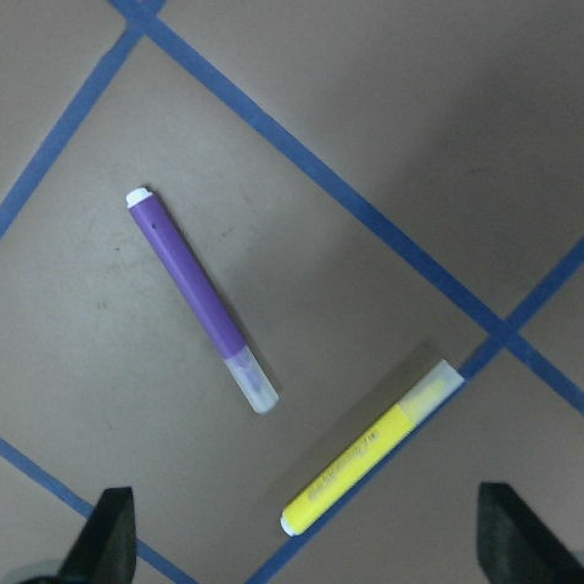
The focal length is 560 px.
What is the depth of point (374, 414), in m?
0.317
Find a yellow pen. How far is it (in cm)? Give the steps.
Position in the image: (371, 458)
Endpoints: (284, 529), (453, 370)
Size in the image = √((453 − 284)² + (529 − 370)²) = 232 px
Physical size ≈ 13.2 cm
Distance from the camera = focal length × physical size / size in the image = 560 × 13.2 / 232 = 31.9 cm
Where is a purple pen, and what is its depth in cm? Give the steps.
Position in the image: (201, 310)
Endpoints: (135, 190), (272, 408)
Size in the image = √((272 − 135)² + (408 − 190)²) = 257 px
Physical size ≈ 13.7 cm
Distance from the camera = focal length × physical size / size in the image = 560 × 13.7 / 257 = 29.9 cm
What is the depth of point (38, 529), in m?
0.345
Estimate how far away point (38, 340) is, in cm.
31.4
